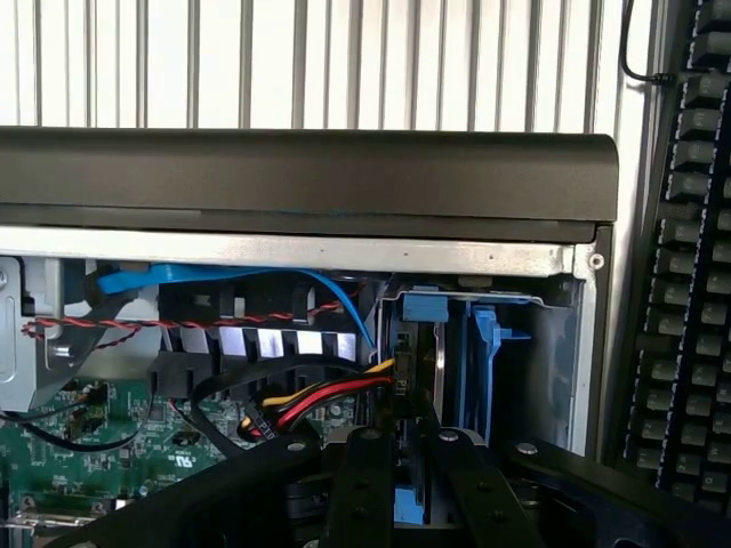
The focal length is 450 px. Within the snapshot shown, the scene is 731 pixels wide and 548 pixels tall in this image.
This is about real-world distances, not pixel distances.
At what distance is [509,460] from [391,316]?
8.8 centimetres

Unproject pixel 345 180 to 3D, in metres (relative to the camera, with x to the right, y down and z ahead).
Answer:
(-0.007, -0.033, 0.150)

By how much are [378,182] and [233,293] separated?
109 mm

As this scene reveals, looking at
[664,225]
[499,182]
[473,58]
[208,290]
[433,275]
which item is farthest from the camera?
[473,58]

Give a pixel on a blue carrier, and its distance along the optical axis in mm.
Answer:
[486, 355], 190 mm

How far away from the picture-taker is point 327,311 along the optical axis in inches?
8.81

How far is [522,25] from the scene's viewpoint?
0.31m

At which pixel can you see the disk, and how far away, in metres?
(419, 365), 0.173 metres

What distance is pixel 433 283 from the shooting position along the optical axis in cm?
17.0

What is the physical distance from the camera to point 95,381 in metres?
0.33

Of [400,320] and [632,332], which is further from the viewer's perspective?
[632,332]

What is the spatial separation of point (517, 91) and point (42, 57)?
35.7 cm

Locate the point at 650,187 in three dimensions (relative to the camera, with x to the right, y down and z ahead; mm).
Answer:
(191, -61, 298)

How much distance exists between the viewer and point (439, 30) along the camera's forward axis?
0.32m

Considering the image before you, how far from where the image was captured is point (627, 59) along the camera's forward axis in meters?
0.30

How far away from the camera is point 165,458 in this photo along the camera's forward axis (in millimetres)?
330

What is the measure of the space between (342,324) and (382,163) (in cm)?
9.9

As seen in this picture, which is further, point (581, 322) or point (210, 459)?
point (210, 459)

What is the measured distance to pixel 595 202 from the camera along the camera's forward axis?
0.14m
